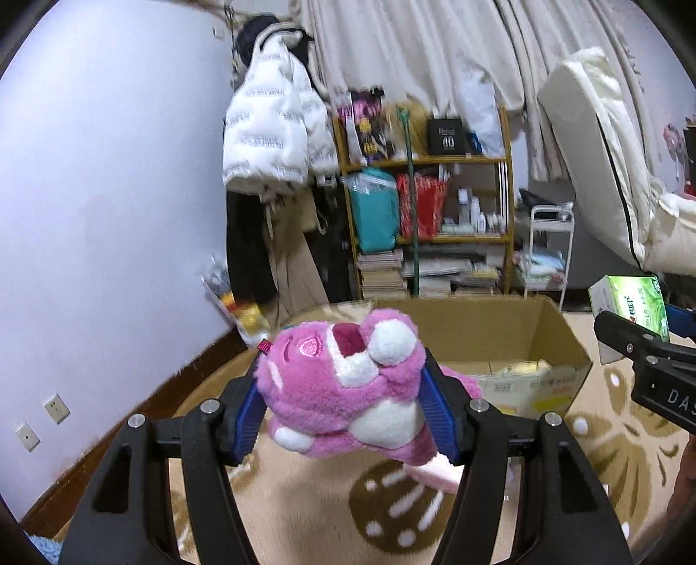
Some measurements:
Could you work out the distance between the point at (528, 166) and the point at (275, 262)? (Unit: centimeters) Number only. 128.5
Tell me if the point at (452, 300) is farther away than the point at (528, 166). True or false? false
the camera and the point at (232, 325) more than 70cm apart? True or false? true
Find the distance between the point at (478, 277) and the camera. (Unit: centimeters) Number only. 104.8
